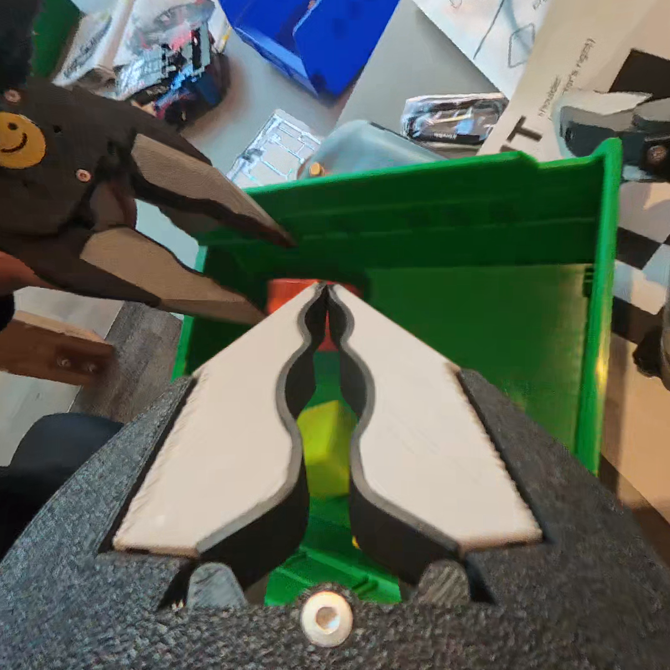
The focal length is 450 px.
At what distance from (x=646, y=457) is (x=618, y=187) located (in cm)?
14.5

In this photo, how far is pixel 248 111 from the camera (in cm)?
60.6

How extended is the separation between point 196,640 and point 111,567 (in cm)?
1.8

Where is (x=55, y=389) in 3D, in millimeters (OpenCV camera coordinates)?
(-1174, 227, 1859)

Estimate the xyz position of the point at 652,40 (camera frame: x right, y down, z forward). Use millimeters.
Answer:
(174, -161, 246)

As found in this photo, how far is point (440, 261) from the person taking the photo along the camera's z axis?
29.2 centimetres

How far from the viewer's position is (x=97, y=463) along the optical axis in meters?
0.075

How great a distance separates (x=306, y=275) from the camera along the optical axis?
0.359 m

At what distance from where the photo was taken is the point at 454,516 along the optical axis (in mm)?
68

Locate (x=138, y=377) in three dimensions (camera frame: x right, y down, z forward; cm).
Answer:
(-71.8, 15.7, 162.0)

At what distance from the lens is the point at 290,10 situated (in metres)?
0.605

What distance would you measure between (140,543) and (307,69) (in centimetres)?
52.0

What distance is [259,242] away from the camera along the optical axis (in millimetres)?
328

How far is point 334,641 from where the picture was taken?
51 mm

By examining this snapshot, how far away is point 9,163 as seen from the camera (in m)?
0.191
